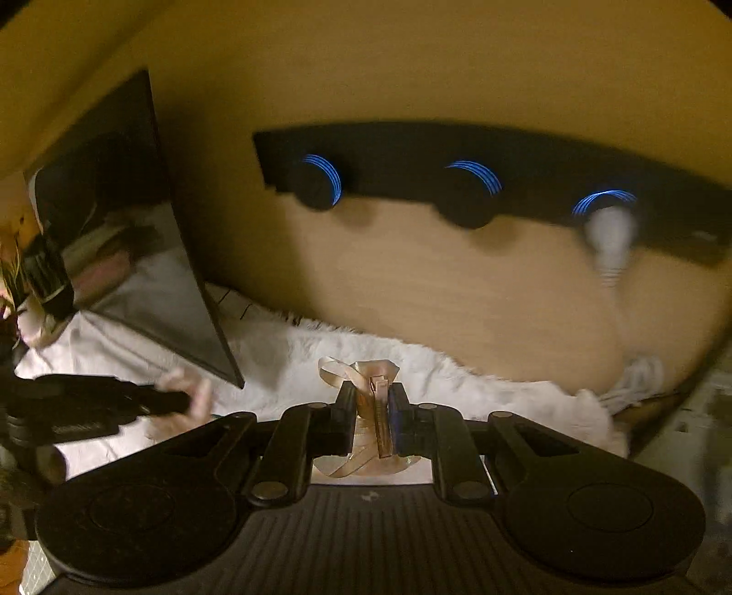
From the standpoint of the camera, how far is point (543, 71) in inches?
7.80

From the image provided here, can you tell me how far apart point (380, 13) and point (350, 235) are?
0.833ft

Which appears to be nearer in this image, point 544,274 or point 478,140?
point 478,140

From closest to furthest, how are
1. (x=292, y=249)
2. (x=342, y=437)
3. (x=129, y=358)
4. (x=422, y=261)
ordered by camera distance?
(x=342, y=437), (x=422, y=261), (x=292, y=249), (x=129, y=358)

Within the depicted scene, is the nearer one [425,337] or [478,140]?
[478,140]

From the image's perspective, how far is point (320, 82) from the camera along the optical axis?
284 millimetres

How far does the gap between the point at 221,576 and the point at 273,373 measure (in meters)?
0.51

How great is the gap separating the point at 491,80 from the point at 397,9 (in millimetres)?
102

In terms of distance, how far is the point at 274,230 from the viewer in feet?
1.48

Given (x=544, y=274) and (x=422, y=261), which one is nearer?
(x=544, y=274)

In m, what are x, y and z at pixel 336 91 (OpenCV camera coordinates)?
(-0.036, -0.206, 0.285)

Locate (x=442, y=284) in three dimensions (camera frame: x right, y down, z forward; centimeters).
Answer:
(8.0, -2.4, 39.7)

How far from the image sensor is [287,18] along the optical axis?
0.24 meters

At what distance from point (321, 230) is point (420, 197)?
0.15m

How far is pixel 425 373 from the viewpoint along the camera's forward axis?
1.528 ft

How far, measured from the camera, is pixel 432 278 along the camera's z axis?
15.60 inches

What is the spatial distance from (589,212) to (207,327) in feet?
1.45

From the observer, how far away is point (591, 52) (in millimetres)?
167

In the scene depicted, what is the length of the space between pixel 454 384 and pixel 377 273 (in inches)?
7.32

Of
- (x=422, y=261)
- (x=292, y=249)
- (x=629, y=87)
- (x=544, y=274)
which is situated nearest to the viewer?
(x=629, y=87)

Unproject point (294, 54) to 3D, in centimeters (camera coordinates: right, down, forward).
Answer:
(-7.9, -25.0, 27.1)

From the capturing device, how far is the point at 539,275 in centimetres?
33.3

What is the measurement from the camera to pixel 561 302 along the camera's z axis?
13.33 inches
